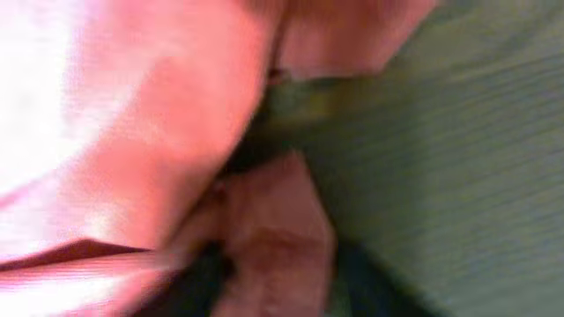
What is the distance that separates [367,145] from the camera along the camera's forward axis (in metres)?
0.10

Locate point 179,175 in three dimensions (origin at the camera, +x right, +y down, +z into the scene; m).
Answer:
(-0.031, 0.006, 0.088)

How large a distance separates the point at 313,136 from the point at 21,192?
0.311 ft

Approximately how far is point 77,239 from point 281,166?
2.66 inches

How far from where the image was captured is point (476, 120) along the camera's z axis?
0.10 meters

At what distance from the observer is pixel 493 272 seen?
9.4cm

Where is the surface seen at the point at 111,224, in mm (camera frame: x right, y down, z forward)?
(-51, 20, 87)

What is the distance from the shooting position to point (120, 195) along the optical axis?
87 millimetres

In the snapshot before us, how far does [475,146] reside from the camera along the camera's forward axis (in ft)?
0.32

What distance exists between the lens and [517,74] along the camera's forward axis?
98 millimetres

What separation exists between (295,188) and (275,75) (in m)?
0.04

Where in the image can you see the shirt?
[132, 132]

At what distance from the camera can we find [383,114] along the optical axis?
0.10 metres

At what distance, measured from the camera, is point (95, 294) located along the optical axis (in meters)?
0.09

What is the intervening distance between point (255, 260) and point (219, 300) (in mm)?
18
